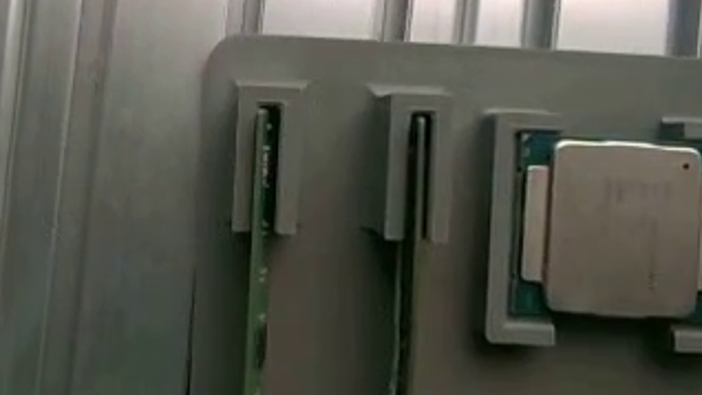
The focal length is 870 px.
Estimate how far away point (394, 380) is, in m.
0.217
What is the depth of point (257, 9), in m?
0.236
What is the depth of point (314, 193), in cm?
22.8
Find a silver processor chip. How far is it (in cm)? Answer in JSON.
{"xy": [625, 199], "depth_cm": 21.3}
